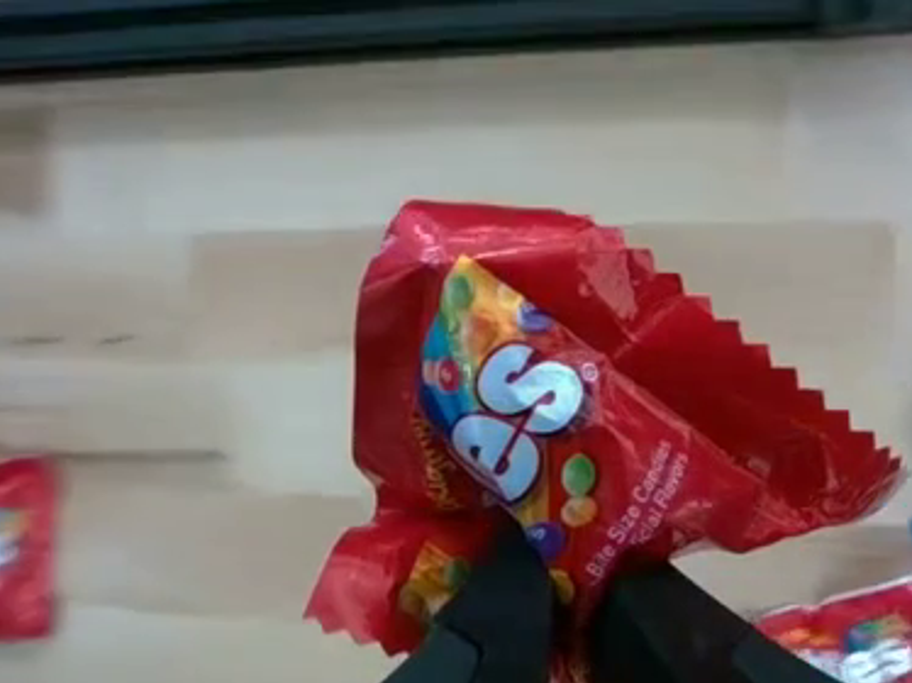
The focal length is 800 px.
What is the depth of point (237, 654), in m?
0.27
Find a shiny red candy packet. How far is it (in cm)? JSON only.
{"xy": [579, 406], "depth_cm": 9.3}
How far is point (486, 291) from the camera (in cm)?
9.8
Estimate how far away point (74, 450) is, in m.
0.28
